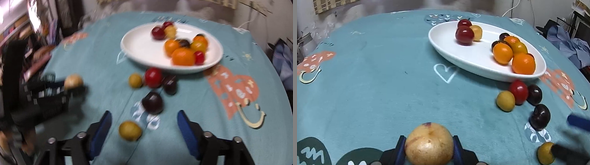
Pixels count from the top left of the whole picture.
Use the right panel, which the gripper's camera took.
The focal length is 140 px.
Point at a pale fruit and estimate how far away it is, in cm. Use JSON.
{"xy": [429, 146], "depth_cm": 9.7}
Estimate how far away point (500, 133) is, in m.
0.14
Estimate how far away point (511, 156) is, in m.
0.12
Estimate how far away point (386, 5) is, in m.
0.85
